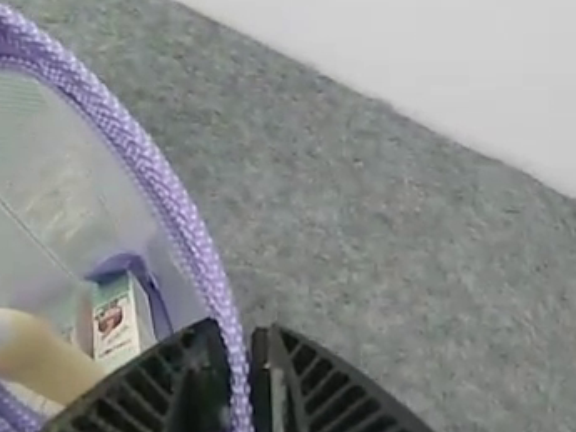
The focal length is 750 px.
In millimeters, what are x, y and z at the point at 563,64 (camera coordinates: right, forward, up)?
(156, 423, 86)

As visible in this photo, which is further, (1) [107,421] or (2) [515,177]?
(2) [515,177]

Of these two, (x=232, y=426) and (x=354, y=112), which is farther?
(x=354, y=112)

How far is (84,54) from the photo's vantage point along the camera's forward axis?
1.372 feet

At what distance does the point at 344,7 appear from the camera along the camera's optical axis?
44.3 centimetres

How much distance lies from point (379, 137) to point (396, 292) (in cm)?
11.0

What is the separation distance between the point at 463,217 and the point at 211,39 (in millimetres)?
187

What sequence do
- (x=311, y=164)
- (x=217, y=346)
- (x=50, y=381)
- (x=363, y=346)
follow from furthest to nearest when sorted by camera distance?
1. (x=311, y=164)
2. (x=363, y=346)
3. (x=50, y=381)
4. (x=217, y=346)

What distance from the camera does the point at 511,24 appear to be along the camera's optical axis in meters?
0.418

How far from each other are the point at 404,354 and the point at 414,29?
192 mm

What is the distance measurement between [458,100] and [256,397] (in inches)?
14.72

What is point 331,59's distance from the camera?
471mm

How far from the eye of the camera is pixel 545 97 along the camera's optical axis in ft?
1.449

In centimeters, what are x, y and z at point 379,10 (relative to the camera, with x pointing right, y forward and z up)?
(5.4, 43.7, 12.0)

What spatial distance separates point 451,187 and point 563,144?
0.078 metres

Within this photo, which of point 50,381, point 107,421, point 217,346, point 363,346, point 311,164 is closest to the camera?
point 107,421

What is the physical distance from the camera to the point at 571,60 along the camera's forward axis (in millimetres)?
421

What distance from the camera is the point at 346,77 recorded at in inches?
18.75

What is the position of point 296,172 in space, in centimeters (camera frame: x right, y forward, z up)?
(0.5, 41.6, 2.4)

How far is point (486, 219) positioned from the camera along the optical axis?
0.439 metres

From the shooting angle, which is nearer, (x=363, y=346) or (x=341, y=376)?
(x=341, y=376)

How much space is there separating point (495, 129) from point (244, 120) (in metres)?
0.160

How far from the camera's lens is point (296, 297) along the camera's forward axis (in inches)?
14.40
